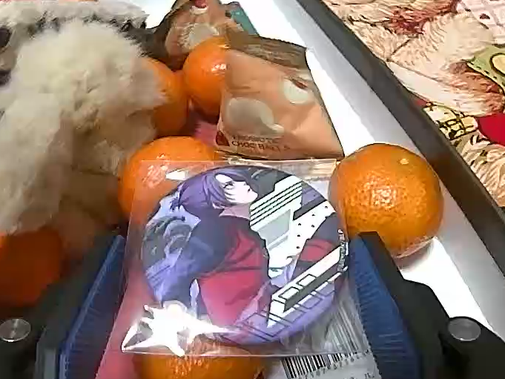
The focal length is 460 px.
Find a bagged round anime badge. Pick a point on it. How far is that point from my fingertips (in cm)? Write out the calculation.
Where the fingertips would meet: pixel (238, 248), depth ≈ 12.9 cm
Bagged round anime badge: pixel (245, 256), depth ≈ 11.2 cm
Forward = object depth - fingertip depth = 11.2 - 12.9 = -1.7 cm
Right of the fingertips ≈ 0.1 cm
Down from the fingertips ≈ -0.2 cm
Total distance = √(forward² + right² + down²) = √((-1.7)² + 0.1² + (-0.2)²) = 1.7 cm
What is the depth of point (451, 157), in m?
0.131
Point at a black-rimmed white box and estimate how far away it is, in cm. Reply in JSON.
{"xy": [393, 93], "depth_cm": 16.1}
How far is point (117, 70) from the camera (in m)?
0.148
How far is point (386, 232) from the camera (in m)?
0.127
